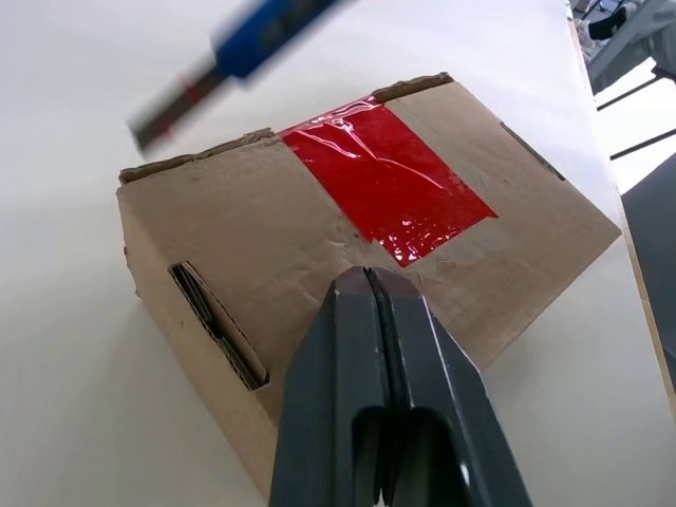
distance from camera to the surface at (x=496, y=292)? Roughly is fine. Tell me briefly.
It's about 5 inches away.
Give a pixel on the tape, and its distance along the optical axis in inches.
(x=386, y=180), 5 inches
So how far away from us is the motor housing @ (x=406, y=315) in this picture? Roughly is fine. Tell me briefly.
I can't find the motor housing in this picture.
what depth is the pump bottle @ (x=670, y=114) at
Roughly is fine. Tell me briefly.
I can't spot any pump bottle.
